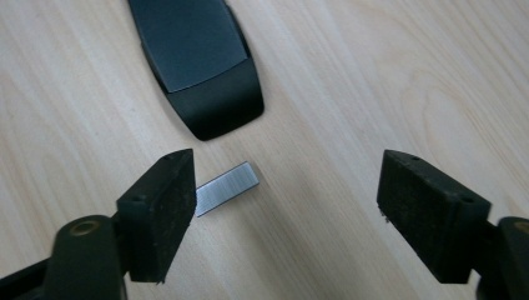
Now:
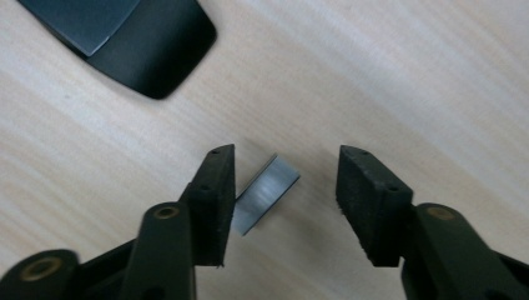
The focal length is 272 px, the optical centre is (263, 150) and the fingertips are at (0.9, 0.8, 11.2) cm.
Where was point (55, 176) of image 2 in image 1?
[90, 164]
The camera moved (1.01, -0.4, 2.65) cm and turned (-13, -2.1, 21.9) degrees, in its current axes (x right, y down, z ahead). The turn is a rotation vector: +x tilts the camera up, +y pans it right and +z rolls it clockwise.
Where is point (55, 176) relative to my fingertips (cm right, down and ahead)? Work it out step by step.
Same point in image 1: (90, 164)
Lens distortion: small
Without the rotation = (90, 164) rotated by (13, 2.1, -21.9) degrees = (111, 164)
Disparity in x = 111 - 55 = 56 px
Pixels from centre = 111 - 263 = -152 px
Depth = (focal length * move right - pixels from centre * move ahead) / disparity = (272 * 1.01 - (-152) * 2.65) / 56 = (274.72 - (-402.8)) / 56 = 677.52 / 56 = 12.1 cm
Right of the camera ≈ -9.4 cm
Down from the camera ≈ 1.2 cm
From the fingertips = (right, down, depth) - fingertips = (-9.4, 1.2, 12.1) - (0.9, 0.8, 11.2) = (-10.3, 0.4, 0.9) cm
Between the fingers? no
